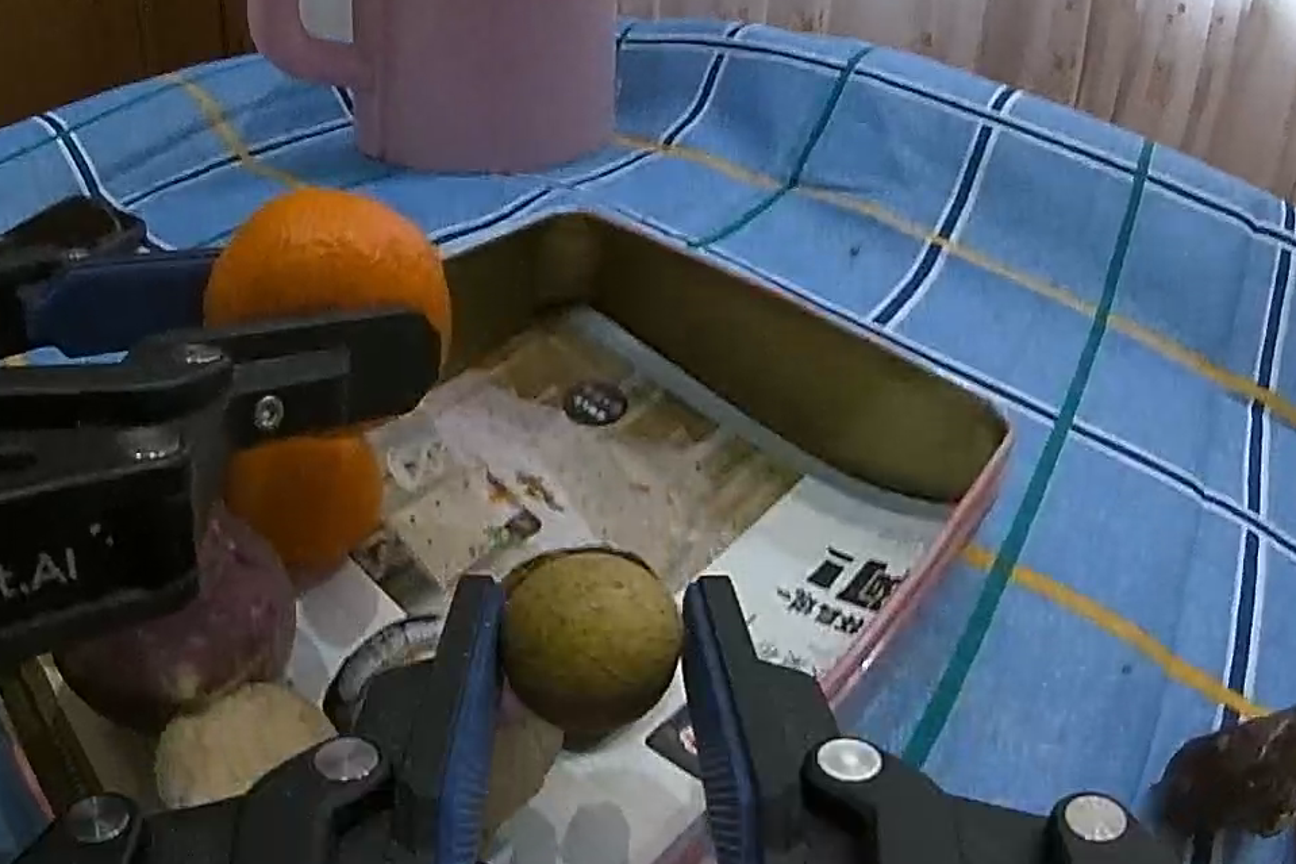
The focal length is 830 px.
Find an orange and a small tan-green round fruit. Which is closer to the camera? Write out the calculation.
Orange: at (310, 495), depth ~ 17.6 cm
Small tan-green round fruit: at (588, 629), depth ~ 10.3 cm
Comparison: 10.3 < 17.6
Closer to the camera: small tan-green round fruit
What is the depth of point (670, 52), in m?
0.447
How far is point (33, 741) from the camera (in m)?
0.139
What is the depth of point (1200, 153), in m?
1.382
